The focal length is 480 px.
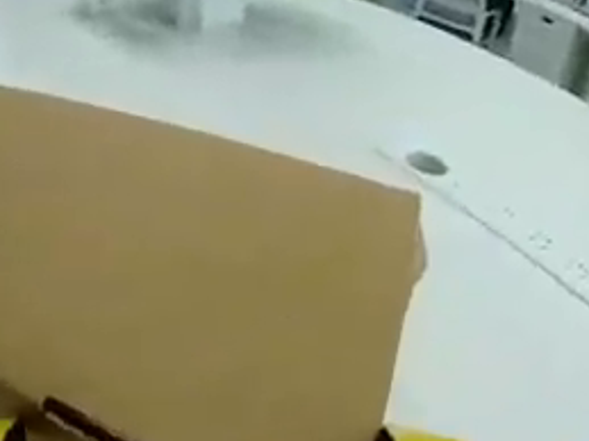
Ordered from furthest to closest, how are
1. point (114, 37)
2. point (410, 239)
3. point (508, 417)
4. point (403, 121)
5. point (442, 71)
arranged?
1. point (442, 71)
2. point (114, 37)
3. point (403, 121)
4. point (508, 417)
5. point (410, 239)

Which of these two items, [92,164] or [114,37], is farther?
[114,37]

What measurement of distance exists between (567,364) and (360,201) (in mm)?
204

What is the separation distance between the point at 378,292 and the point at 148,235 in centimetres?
7.5

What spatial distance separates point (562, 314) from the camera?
0.306 m

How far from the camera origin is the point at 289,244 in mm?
158

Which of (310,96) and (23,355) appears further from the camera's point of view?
(310,96)

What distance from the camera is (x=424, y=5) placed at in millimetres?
2995

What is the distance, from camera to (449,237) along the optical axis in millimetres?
355

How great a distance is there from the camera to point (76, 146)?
18.7 cm

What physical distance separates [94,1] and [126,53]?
9.08 inches

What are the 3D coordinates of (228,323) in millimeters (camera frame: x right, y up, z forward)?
(-17, -28, 127)

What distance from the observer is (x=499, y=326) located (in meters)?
0.288

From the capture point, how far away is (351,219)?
17.4cm

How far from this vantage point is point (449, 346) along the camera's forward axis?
26.8cm

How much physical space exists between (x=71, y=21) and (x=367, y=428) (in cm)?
76.6

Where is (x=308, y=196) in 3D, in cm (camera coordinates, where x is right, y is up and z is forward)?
(0.5, 0.9, 18.1)

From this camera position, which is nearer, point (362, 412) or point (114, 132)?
point (362, 412)

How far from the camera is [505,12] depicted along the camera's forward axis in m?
2.889

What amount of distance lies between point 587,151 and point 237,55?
0.504m

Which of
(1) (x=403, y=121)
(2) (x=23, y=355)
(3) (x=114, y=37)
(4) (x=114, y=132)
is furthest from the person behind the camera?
(3) (x=114, y=37)

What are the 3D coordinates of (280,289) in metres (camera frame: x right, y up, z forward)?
(-0.004, -0.020, 0.141)

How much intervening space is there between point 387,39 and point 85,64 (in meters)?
0.531
